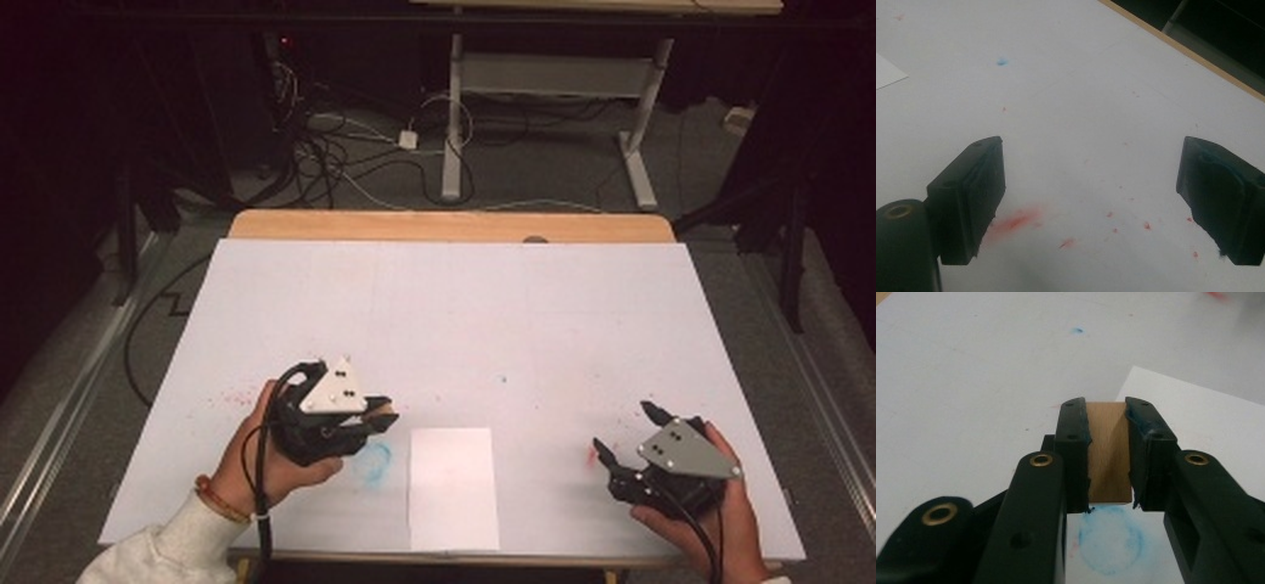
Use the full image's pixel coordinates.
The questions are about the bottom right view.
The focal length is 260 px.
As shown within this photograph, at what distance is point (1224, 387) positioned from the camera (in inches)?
8.72

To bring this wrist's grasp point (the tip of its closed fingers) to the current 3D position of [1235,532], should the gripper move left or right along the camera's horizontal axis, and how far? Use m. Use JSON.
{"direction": "right", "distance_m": 0.020}

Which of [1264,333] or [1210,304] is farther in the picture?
[1210,304]

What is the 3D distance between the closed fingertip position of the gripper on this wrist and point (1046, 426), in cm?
13.4

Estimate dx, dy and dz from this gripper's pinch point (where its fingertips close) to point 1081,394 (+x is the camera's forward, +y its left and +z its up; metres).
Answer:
(0.137, 0.002, 0.035)

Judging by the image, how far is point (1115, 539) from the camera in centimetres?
18.7

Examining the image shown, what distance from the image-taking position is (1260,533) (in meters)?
0.051

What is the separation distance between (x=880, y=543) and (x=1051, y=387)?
0.188m

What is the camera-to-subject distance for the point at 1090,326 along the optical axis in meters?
0.280

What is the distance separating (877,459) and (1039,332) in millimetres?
198

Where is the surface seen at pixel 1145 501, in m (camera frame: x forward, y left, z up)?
(0.088, -0.025, -0.022)

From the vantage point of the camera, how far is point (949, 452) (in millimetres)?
243

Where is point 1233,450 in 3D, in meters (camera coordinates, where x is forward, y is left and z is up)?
(0.196, -0.128, -0.010)

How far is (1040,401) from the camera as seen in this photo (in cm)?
24.9

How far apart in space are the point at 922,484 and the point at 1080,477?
0.197 metres

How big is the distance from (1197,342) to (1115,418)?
0.195m

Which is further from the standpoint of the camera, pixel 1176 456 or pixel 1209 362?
pixel 1209 362

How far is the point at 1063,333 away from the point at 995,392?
95 mm

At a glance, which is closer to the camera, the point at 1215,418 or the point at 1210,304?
the point at 1215,418

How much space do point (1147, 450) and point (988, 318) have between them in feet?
0.976

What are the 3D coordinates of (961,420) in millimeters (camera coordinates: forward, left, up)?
(256, 101, 17)

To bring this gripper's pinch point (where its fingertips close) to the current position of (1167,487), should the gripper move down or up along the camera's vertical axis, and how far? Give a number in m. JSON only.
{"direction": "down", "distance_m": 0.021}

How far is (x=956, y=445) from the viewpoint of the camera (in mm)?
244

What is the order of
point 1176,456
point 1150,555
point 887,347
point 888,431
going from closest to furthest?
1. point 1176,456
2. point 1150,555
3. point 888,431
4. point 887,347

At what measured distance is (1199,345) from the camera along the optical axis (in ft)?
0.806

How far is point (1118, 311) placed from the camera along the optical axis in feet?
0.930

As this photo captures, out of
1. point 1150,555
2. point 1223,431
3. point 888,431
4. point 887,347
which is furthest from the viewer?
point 887,347
